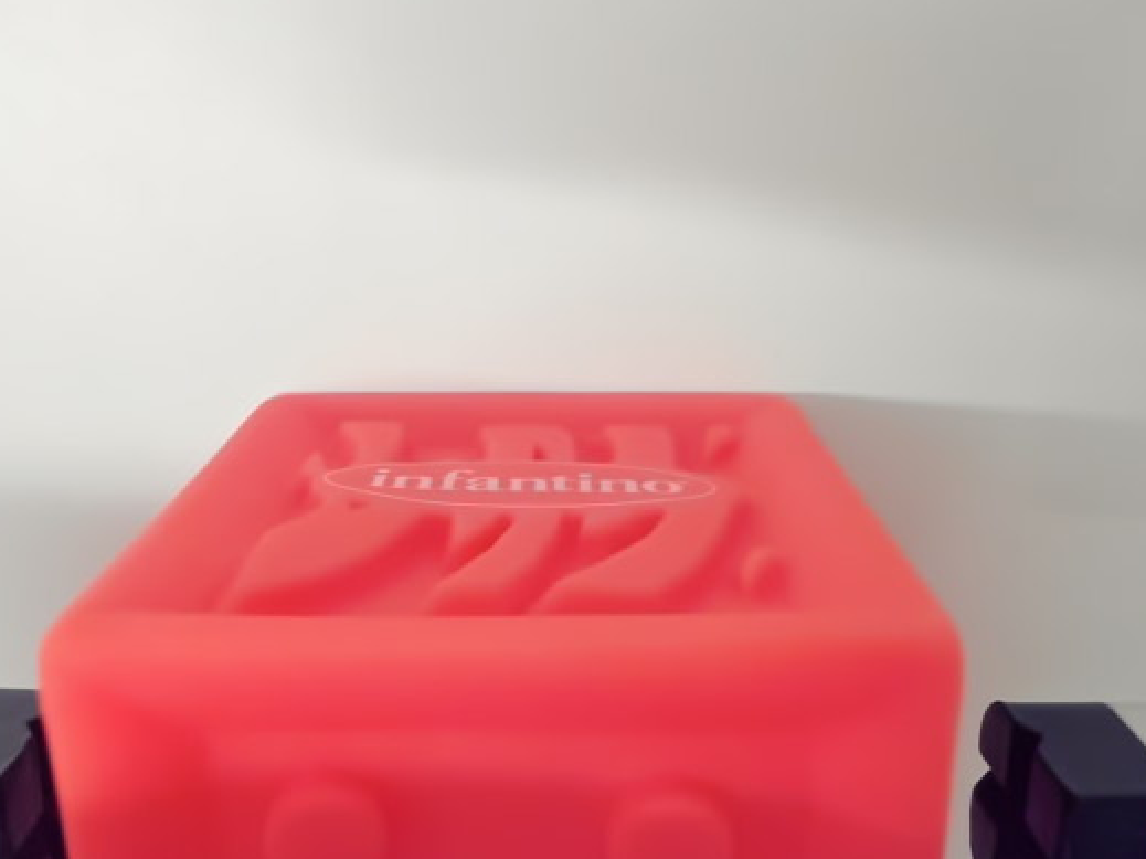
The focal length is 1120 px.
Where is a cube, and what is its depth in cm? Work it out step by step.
Pixel: (462, 676)
Opposite edges: (43, 676), (959, 676)
Size in the image = 959 - 43 = 916 px
Actual size ≈ 5.5 cm
Depth = focal length · actual size / size in the image = 1120 · 5.5 / 916 = 6.7 cm
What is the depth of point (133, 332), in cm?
10.7
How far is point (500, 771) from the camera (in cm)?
6.9
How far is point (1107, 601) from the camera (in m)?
0.115
